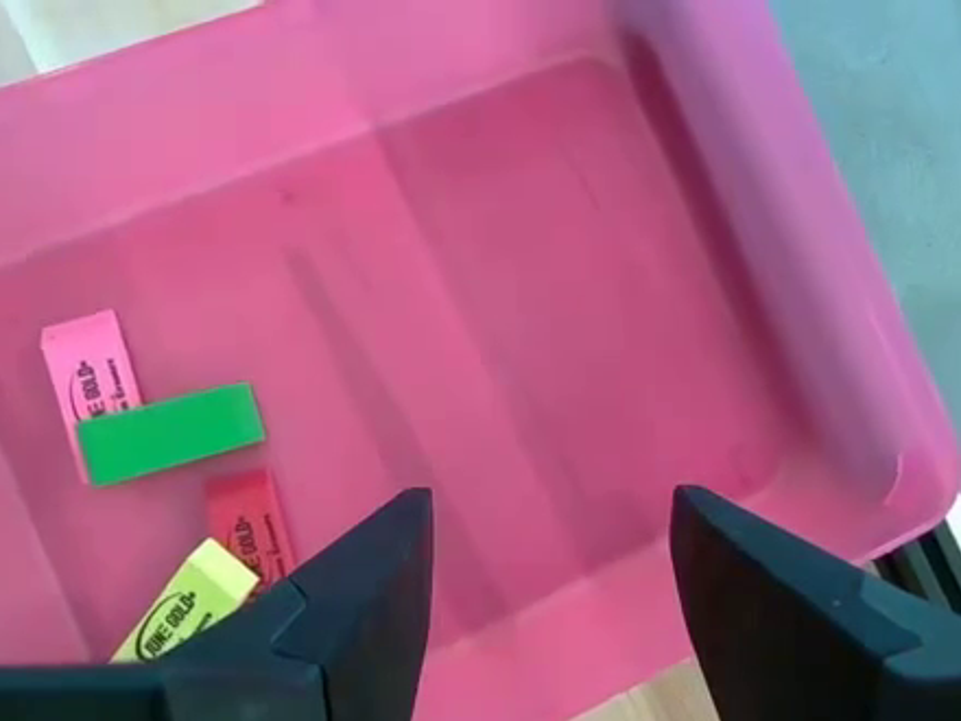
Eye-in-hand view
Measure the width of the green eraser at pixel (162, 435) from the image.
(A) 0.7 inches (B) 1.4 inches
A
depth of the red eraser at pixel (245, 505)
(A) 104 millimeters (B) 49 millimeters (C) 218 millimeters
C
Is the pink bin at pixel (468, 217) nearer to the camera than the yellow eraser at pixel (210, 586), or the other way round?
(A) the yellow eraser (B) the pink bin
A
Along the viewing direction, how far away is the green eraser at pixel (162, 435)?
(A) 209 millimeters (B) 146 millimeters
A
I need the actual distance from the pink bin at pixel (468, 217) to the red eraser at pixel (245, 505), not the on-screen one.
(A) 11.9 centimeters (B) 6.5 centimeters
A
